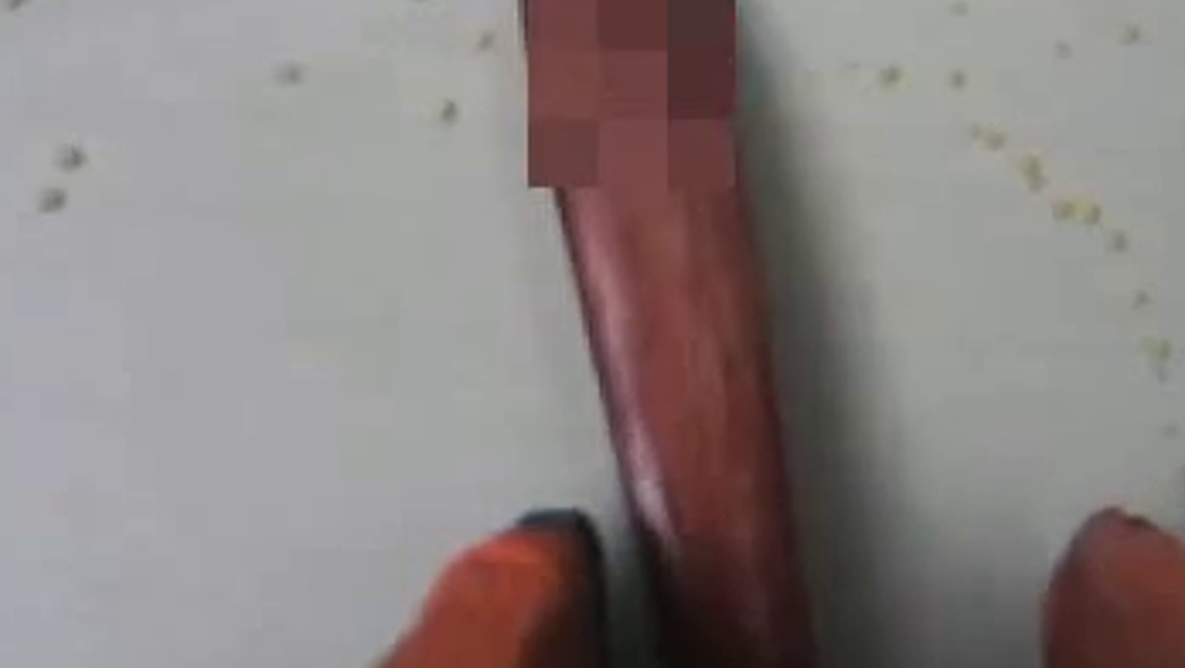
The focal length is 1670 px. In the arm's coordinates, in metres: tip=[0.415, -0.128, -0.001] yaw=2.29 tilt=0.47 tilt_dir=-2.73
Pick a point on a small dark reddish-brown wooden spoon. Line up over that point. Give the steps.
Small dark reddish-brown wooden spoon: pixel (669, 277)
Where the gripper would land: (829, 613)
Offset right in the picture: about -0.013 m
Offset up in the picture: about 0.025 m
Picture right, in the arm's axes = (cos(yaw), sin(yaw)) = (cos(2.29), sin(2.29)) = (-0.659, 0.752)
Picture up, in the arm's axes = (-sin(yaw), cos(yaw)) = (-0.752, -0.659)
Move = offset right * picture right + offset up * picture up = -0.013 * (-0.659, 0.752) + 0.025 * (-0.752, -0.659) = (-0.010, -0.026) m
Goal = tip + move = (0.415, -0.128) + (-0.010, -0.026) = (0.405, -0.154) m
Length of the move = sqrt((-0.010)^2 + (-0.026)^2) = 0.028 m
Lined up before the move (within 0.02 m)? 0.028 >= 0.02, so no
